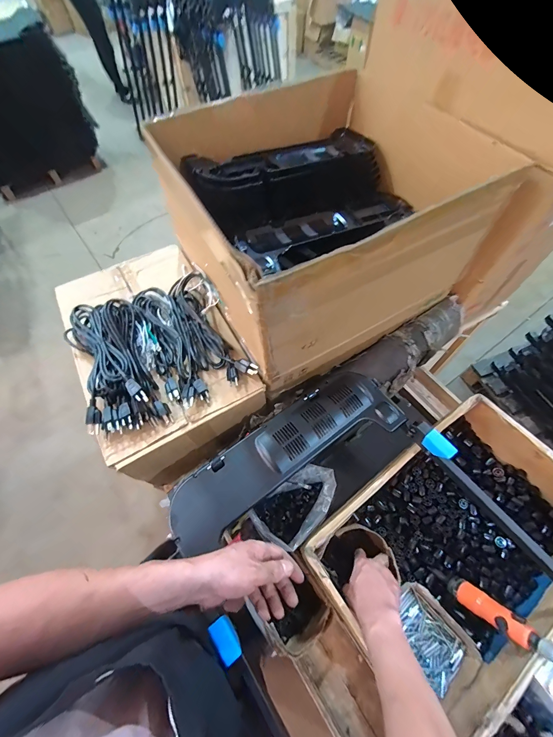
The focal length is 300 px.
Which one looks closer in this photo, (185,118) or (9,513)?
(185,118)

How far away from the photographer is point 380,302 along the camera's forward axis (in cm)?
62.7

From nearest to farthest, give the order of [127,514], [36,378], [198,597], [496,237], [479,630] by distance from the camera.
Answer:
1. [198,597]
2. [479,630]
3. [496,237]
4. [127,514]
5. [36,378]

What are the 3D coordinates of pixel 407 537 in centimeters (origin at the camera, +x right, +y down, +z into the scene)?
(29.6, 38.1, 68.5)

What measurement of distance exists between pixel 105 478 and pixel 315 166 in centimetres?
162.0

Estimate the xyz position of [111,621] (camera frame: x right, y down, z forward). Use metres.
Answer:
(-0.196, 0.301, 0.361)

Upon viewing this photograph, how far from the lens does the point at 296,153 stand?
29.36 inches

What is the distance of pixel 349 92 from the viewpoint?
2.564ft

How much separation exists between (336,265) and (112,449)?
538 mm

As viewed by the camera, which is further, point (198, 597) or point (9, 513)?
point (9, 513)

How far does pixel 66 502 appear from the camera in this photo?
1.51 meters

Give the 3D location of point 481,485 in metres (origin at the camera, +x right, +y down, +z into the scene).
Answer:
(0.475, 0.271, 0.703)

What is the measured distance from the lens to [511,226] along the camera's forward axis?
0.64m

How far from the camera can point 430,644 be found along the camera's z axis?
23.18 inches

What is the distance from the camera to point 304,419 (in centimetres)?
61.6

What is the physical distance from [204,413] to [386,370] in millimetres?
429

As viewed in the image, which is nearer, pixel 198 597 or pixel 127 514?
pixel 198 597

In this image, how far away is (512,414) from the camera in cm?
142.0

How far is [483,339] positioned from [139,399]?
193.6 cm

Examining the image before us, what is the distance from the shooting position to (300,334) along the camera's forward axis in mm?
555

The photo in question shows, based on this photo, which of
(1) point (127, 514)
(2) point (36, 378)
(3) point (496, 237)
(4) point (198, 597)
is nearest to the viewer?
(4) point (198, 597)

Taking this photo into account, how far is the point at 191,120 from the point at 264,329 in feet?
1.80

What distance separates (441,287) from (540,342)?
846 mm
